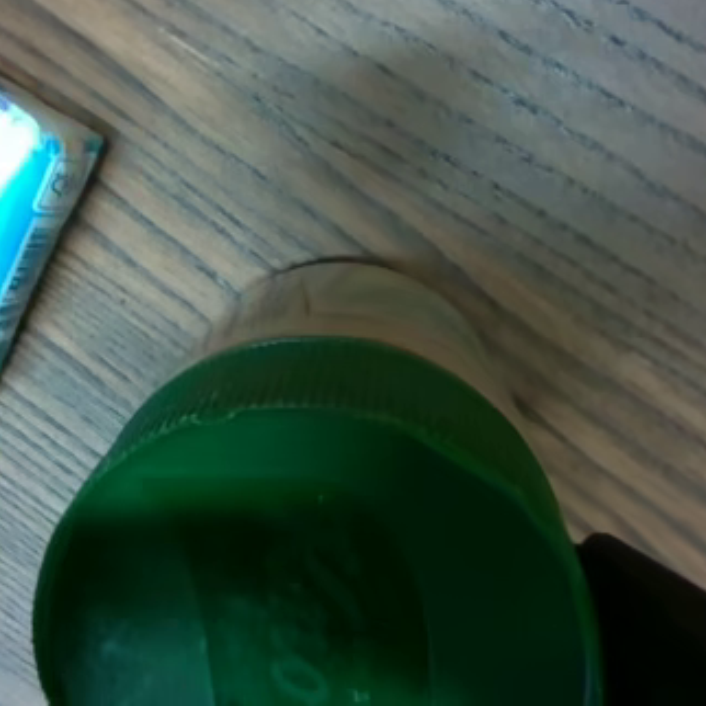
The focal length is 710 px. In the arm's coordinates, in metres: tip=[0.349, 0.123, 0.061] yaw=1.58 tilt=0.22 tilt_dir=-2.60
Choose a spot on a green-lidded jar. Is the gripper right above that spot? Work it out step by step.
Green-lidded jar: at (310, 555)
Where the gripper would land: (275, 569)
Gap right in the picture: about 0.005 m
Gap up in the picture: about 0.013 m
Picture right, in the arm's axes = (cos(yaw), sin(yaw)) = (cos(1.58), sin(1.58)) = (-0.009, 1.000)
Picture up, in the arm's axes = (-sin(yaw), cos(yaw)) = (-1.000, -0.009)
Move = gap right * picture right + gap up * picture up = 0.005 * (-0.009, 1.000) + 0.013 * (-1.000, -0.009) = (-0.013, 0.005) m
Target = tip + move = (0.349, 0.123) + (-0.013, 0.005) = (0.336, 0.128) m
Length of the move = sqrt((-0.013)^2 + 0.005^2) = 0.014 m
Lined up (within 0.02 m)? 0.014 < 0.02, so yes
